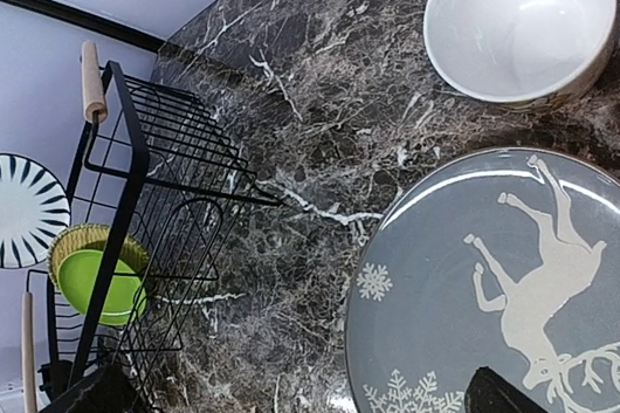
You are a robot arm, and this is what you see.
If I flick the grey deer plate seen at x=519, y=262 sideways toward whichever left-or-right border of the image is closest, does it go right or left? right
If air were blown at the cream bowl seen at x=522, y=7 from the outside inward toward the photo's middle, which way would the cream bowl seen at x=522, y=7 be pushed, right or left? left
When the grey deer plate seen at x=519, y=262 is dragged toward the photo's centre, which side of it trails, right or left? right
